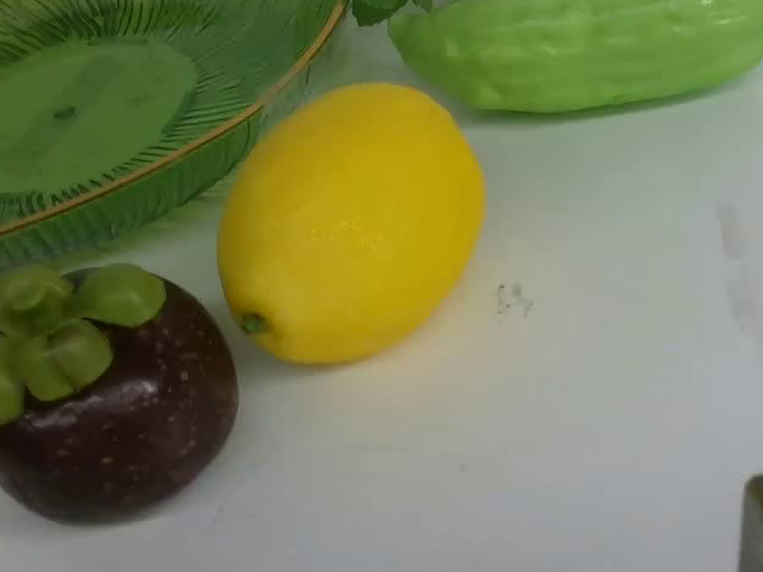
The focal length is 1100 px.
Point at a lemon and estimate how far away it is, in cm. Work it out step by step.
Position in the image: (349, 228)
Edges: (244, 329), (453, 120)
Apparent size = sqrt((453 - 244)^2 + (329 - 120)^2) = 296 px
True size ≈ 8.0 cm
Depth = focal length * true size / apparent size = 1100 * 8.0 / 296 = 29.7 cm
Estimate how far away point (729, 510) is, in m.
0.25
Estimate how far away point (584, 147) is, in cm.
35.8
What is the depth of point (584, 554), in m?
0.25
